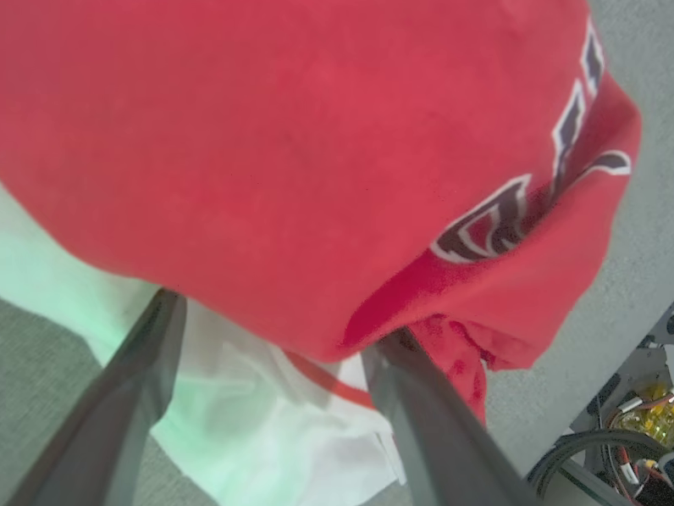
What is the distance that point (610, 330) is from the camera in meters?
0.21

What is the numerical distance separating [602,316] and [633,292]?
0.02 meters

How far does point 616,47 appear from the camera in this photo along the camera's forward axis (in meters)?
0.16

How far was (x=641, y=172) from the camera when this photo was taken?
186 millimetres

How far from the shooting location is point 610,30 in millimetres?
159

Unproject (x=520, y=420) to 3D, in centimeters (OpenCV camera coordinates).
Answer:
(8.1, 7.5, 20.1)

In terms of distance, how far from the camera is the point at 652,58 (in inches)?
6.78

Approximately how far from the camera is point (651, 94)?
0.18 m

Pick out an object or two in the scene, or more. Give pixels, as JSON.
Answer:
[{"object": "white sleeve", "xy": [252, 441]}]

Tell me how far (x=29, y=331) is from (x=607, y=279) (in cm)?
22.3

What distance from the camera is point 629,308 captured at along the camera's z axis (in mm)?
209

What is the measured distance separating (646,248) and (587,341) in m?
0.05

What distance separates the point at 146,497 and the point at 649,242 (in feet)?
0.75

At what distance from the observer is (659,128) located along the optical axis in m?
0.18

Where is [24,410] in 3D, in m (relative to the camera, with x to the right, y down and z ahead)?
(-0.092, 0.048, 0.112)
